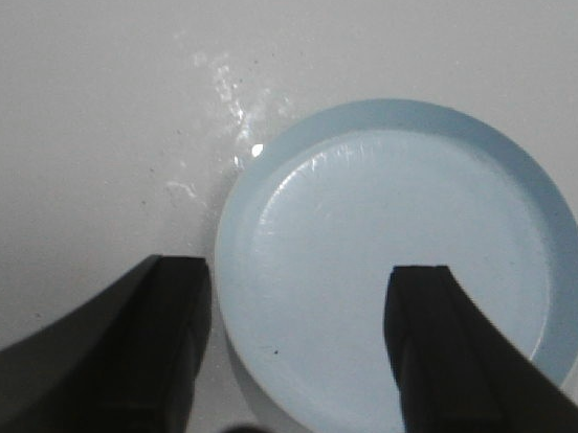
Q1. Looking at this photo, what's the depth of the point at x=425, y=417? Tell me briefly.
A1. Roughly 8.0cm.

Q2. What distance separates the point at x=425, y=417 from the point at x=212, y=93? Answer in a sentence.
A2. I'd say 27.9cm.

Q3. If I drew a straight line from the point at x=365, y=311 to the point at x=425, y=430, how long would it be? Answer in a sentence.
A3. It comes to 18.8cm.

